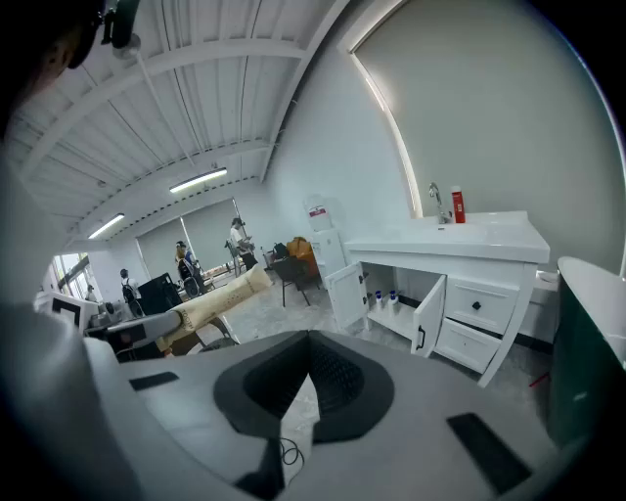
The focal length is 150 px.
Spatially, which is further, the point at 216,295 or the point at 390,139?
the point at 390,139

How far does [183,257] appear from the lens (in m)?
2.806

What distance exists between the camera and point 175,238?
3.232 m

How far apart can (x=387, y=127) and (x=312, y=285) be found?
2277 mm

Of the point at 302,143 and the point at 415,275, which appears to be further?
the point at 302,143

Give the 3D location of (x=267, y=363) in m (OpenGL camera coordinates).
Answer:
(-0.021, -0.051, -0.060)

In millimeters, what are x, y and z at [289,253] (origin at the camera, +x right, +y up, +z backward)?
(-533, 62, -3487)

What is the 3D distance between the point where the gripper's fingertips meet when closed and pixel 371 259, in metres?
0.901

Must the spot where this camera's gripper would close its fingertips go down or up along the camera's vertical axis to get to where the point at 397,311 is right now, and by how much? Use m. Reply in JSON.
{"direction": "down", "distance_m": 0.358}

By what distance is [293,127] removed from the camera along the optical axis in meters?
1.891

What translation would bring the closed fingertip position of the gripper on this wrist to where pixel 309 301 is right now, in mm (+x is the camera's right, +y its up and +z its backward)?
(-19, -579, -1909)

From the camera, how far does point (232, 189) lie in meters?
3.692

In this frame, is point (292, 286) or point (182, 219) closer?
point (292, 286)

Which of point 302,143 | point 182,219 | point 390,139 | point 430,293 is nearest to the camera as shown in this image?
point 430,293

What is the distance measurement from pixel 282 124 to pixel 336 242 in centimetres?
236.5

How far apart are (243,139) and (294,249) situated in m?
2.464

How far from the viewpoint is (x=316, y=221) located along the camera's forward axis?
188.4 centimetres

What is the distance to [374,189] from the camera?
4.058 ft

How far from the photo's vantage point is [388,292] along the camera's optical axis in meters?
1.250

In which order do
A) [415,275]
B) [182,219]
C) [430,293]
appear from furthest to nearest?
1. [182,219]
2. [415,275]
3. [430,293]

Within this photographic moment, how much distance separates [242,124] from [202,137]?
683 millimetres

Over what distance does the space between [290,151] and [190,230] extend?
3.365 metres

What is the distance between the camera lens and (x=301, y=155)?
2008 mm

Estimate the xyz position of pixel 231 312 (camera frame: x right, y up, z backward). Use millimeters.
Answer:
(-1375, -962, -2279)

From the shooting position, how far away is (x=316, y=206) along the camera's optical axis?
1827mm

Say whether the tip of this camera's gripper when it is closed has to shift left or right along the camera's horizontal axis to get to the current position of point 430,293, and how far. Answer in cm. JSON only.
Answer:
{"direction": "right", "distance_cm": 46.6}

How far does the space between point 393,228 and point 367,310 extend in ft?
2.251
